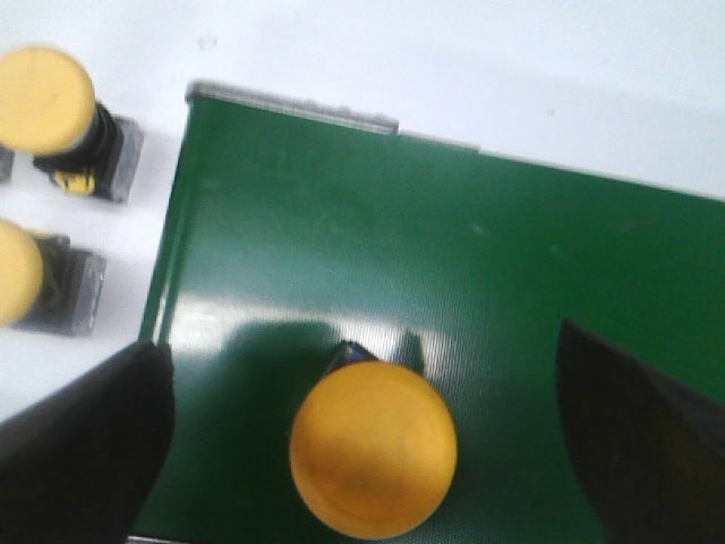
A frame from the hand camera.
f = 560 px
closer one (pixel (103, 324), pixel (488, 517)): pixel (488, 517)
pixel (616, 258) vs pixel (696, 394) nearer camera: pixel (696, 394)
pixel (608, 158) distance from viewpoint: 299 millimeters
